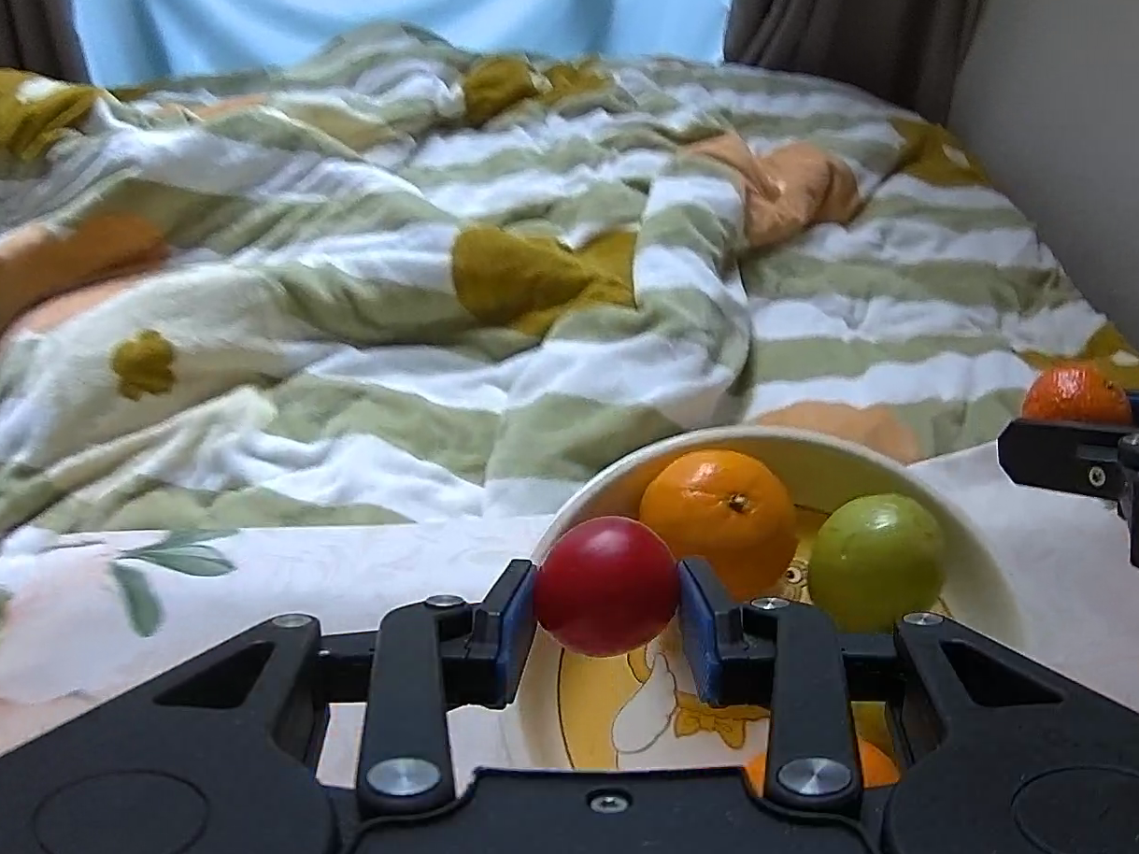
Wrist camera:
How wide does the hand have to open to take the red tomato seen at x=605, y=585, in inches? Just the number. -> 1.2
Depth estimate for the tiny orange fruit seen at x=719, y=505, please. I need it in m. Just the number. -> 0.227
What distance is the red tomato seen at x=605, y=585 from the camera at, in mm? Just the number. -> 136
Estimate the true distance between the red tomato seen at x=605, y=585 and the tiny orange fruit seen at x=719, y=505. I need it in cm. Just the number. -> 9.9
